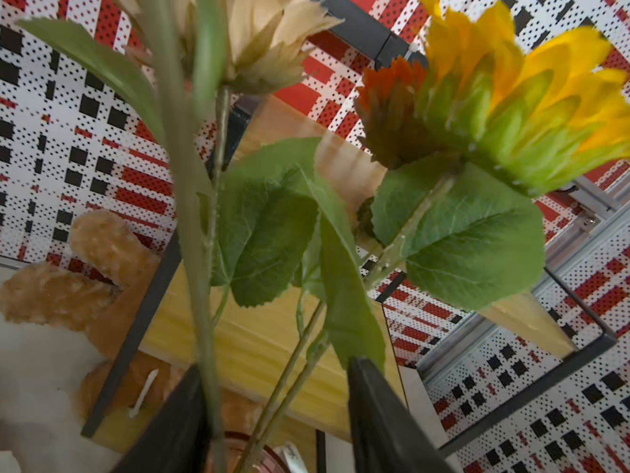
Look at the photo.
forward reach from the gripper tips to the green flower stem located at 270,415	52 millimeters
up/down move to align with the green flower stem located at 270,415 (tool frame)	down by 106 millimeters
